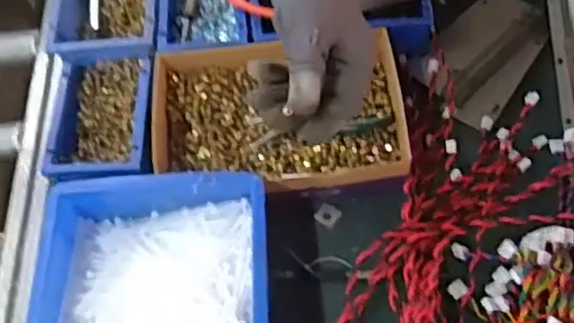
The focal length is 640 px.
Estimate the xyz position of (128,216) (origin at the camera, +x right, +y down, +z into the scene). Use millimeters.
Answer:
(-163, 56, 662)

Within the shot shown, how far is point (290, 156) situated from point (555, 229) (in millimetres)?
275

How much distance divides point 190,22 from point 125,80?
109 millimetres

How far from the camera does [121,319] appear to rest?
0.599 metres

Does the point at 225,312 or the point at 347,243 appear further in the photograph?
the point at 347,243

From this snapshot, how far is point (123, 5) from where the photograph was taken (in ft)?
2.636

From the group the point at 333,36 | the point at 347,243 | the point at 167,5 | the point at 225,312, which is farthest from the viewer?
the point at 167,5

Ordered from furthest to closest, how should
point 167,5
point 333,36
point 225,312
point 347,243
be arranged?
point 167,5, point 347,243, point 225,312, point 333,36

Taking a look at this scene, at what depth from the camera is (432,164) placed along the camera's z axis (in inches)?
27.13

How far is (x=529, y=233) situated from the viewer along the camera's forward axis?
640mm

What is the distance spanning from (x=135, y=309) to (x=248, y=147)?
20.9 centimetres

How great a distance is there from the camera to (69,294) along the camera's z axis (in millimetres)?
606

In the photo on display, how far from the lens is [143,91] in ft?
2.248

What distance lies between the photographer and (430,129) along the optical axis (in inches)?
27.71

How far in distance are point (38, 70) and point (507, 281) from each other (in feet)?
2.021

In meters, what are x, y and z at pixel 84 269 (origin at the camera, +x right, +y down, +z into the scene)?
(-0.198, 0.105, 0.634)

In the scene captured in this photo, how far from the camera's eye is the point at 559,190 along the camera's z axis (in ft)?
2.199

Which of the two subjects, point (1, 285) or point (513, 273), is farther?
point (1, 285)

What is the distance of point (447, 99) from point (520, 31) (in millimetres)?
136

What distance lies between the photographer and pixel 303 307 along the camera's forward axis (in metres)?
0.630

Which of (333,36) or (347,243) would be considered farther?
(347,243)

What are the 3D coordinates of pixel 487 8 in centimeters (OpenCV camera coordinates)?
(24.7, -18.8, 77.8)

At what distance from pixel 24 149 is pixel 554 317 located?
0.599m
